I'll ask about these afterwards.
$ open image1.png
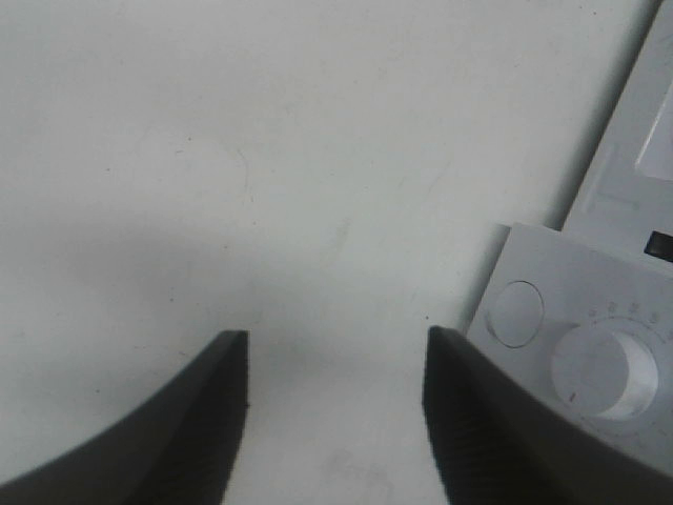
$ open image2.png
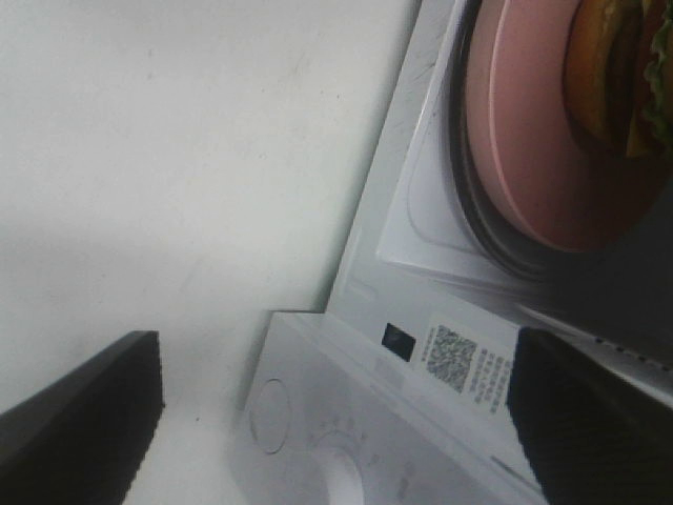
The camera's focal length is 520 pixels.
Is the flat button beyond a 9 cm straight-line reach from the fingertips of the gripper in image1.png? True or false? True.
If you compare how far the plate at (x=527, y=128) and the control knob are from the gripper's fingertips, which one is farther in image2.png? The plate.
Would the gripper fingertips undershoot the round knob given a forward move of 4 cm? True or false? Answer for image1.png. True.
